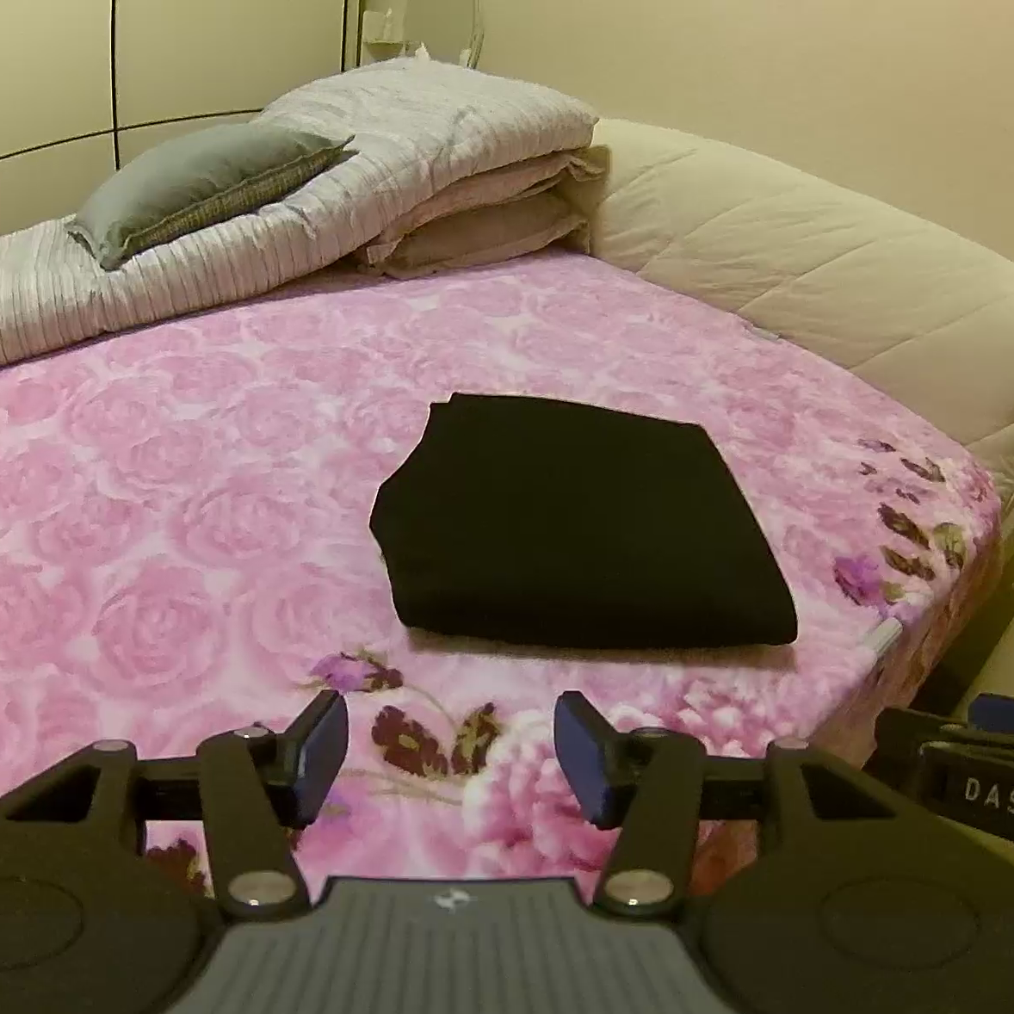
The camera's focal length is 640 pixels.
If the robot picked up the grey pillow at <207, 176>, it would carry it to the black garment at <528, 522> by moving it to the right in the frame.
For the black garment at <528, 522> versus the grey pillow at <207, 176> in the camera frame, the vertical direction is down.
toward the black garment at <528, 522>, the camera-relative depth direction for the grey pillow at <207, 176>: closer
